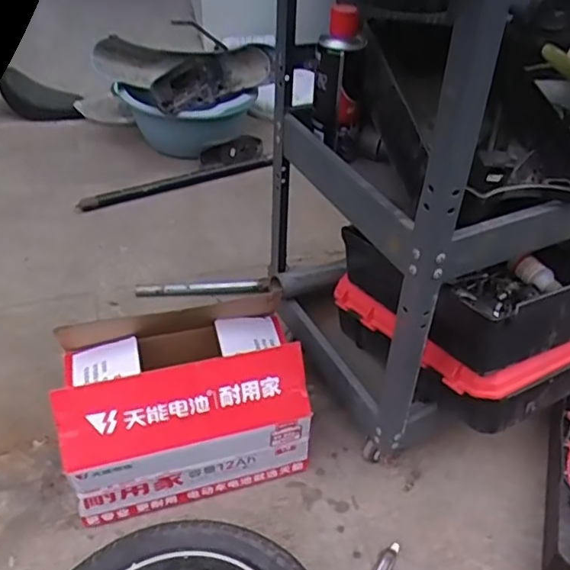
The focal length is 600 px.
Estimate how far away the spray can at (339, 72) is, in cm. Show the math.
Opposite edges: (350, 4), (338, 154)
True size ≈ 19.6 cm
Size in pixels = sqrt((350 - 338)^2 + (154 - 4)^2) = 150 px
Depth = focal length * true size / size in pixels = 600 * 19.6 / 150 = 78.4 cm
